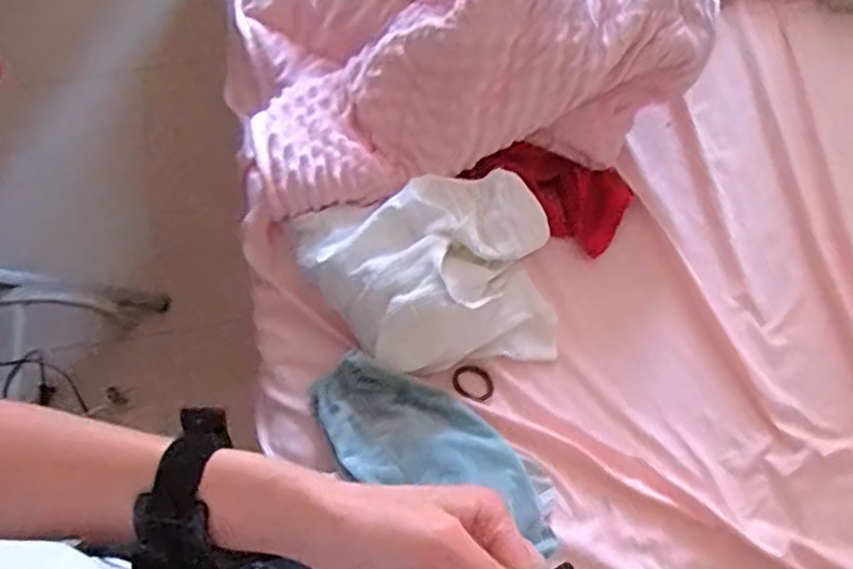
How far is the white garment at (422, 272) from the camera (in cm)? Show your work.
Opposite edges: (291, 239), (549, 239)
True size: about 26.6 cm
Size in pixels = 549 - 291 = 258 px
Focal length: about 720 px
Distance from the camera = focal length * true size / size in pixels = 720 * 26.6 / 258 = 74.2 cm
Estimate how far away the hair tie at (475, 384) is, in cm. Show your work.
Opposite edges: (451, 383), (494, 383)
True size: about 4.5 cm
Size in pixels = 494 - 451 = 43 px
Distance from the camera = focal length * true size / size in pixels = 720 * 4.5 / 43 = 75.3 cm
